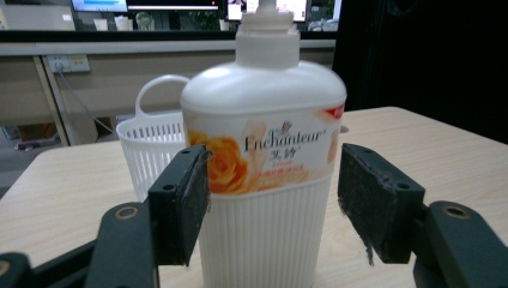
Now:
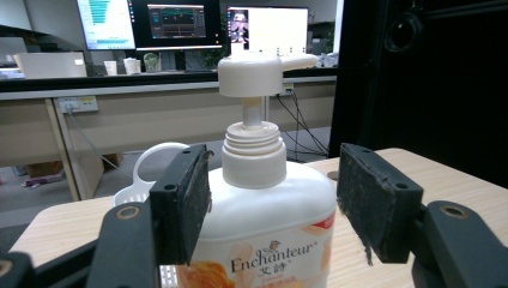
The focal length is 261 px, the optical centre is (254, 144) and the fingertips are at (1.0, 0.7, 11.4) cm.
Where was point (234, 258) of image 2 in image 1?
[248, 135]
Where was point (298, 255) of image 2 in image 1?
[308, 141]
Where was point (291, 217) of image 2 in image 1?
[304, 98]
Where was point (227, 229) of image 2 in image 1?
[241, 104]
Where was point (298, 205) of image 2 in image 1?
[311, 88]
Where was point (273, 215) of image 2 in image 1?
[286, 94]
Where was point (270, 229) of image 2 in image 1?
[283, 108]
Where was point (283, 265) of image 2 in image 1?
[293, 151]
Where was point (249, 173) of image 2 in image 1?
[262, 51]
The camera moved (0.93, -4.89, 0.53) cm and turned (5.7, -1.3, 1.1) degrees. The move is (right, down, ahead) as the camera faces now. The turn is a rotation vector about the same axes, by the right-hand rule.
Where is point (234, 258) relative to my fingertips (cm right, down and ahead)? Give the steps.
Same point in image 1: (248, 135)
Lens distortion: small
With the camera's turn undone = (248, 135) rotated by (-5.7, 1.3, -1.1) degrees = (254, 161)
Shift in y = 161 − 258 = -97 px
Pixels from centre = 161 − 144 = 17 px
Depth = (focal length × move down − pixels from centre × move ahead) ÷ shift = (261 × (-4.89) − 17 × 0.53) ÷ (-97) = (-1276.29 − 9.01) ÷ (-97) = -1285.3 ÷ (-97) = 13.3 cm
Right of the camera = (x − centre x) × depth ÷ focal length = (234 − 254) × 13.3 ÷ 261 = -1.0 cm
Down from the camera = (y − centre y) × depth ÷ focal length = (258 − 144) × 13.3 ÷ 261 = 5.8 cm
Offset = (right, down, depth) − fingertips = (-1.0, 5.8, 13.3) − (1.0, 0.7, 11.4) = (-2.0, 5.1, 1.9) cm
Would the fingertips close on that exact spot? no
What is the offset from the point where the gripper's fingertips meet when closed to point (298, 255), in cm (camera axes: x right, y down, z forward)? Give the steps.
Same point in image 1: (308, 141)
Lens distortion: small
With the camera's turn undone = (308, 141) rotated by (-5.7, 1.3, -1.1) degrees = (315, 166)
Shift in y = 166 − 255 = -89 px
Pixels from centre = 166 − 144 = 22 px
Depth = (focal length × move down − pixels from centre × move ahead) ÷ shift = (261 × (-4.89) − 22 × 0.53) ÷ (-89) = (-1276.29 − 11.66) ÷ (-89) = -1287.95 ÷ (-89) = 14.5 cm
Right of the camera = (x − centre x) × depth ÷ focal length = (298 − 254) × 14.5 ÷ 261 = 2.4 cm
Down from the camera = (y − centre y) × depth ÷ focal length = (255 − 144) × 14.5 ÷ 261 = 6.2 cm
Offset = (right, down, depth) − fingertips = (2.4, 6.2, 14.5) − (1.0, 0.7, 11.4) = (1.4, 5.5, 3.1) cm
Would the fingertips close on that exact spot? no
